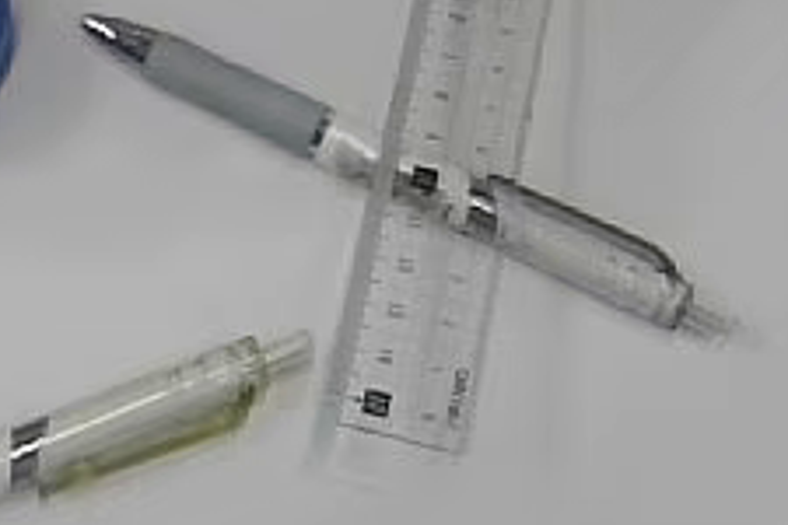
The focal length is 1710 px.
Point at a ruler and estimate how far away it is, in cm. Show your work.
Pixel: (418, 288)
Endpoints: (388, 107), (526, 132)
Span in the image = √((526 − 388)² + (132 − 107)²) = 140 px
Actual span ≈ 3.0 cm
Distance from the camera = focal length × actual span / span in the image = 1710 × 3.0 / 140 = 36.6 cm
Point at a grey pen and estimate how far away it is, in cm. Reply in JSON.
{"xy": [576, 246], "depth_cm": 35.4}
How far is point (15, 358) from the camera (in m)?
0.339
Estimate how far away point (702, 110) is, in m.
0.379
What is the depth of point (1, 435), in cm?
32.6
